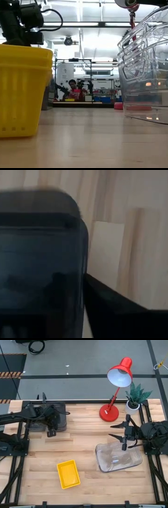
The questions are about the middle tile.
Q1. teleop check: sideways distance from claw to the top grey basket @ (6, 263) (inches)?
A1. About 3.5 inches left.

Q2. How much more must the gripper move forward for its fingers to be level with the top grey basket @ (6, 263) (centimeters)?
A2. 9.2 centimeters or so.

